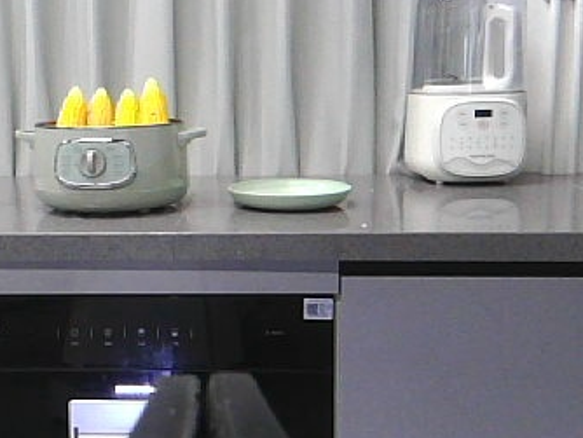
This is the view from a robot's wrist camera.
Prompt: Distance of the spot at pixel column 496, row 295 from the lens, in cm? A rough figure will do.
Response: 120

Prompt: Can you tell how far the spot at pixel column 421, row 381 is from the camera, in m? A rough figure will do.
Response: 1.22

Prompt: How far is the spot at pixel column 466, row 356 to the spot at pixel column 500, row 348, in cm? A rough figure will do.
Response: 5

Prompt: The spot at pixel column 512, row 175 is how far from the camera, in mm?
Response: 1608

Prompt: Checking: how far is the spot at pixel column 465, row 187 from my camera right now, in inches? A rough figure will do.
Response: 62

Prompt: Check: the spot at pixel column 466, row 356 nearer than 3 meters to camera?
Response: yes

